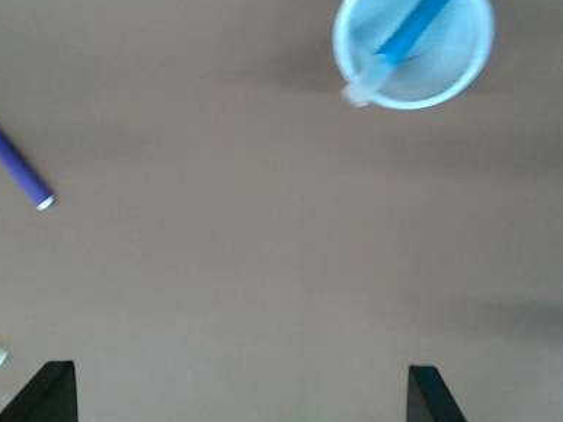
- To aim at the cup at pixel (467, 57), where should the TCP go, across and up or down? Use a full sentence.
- The alignment correction needed for the cup at pixel (467, 57) in the gripper's own frame is 12.9 cm to the right and 11.1 cm up.
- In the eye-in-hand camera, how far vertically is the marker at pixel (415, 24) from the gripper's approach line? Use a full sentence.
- In the gripper's frame, the marker at pixel (415, 24)'s up/down displacement from the approach line is 13.4 cm up.
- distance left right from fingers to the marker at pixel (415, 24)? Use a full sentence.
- The left/right gap between the gripper fingers and the marker at pixel (415, 24) measures 10.0 cm to the right.
